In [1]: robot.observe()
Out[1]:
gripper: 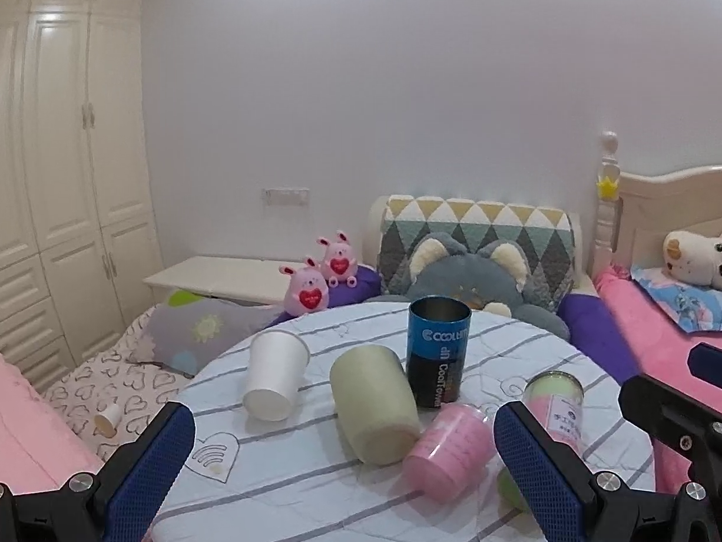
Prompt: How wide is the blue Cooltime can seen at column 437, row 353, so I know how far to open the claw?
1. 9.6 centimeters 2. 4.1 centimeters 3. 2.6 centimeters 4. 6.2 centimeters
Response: 4. 6.2 centimeters

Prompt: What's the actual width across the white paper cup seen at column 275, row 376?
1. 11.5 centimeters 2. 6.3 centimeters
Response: 2. 6.3 centimeters

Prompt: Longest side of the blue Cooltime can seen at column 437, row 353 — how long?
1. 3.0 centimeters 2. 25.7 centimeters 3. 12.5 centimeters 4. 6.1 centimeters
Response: 3. 12.5 centimeters

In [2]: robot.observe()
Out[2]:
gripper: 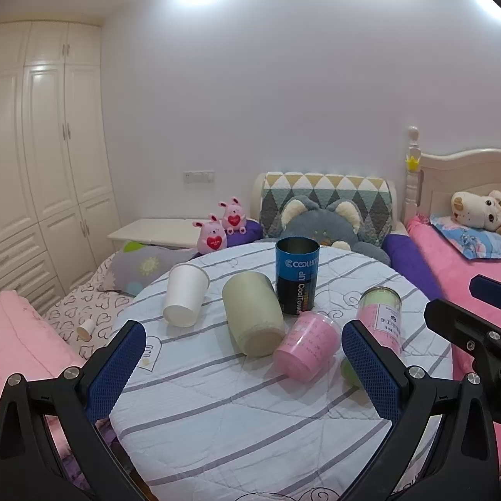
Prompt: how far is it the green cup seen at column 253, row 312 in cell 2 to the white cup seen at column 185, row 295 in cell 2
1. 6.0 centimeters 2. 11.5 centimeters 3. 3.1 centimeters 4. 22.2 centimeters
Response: 2. 11.5 centimeters

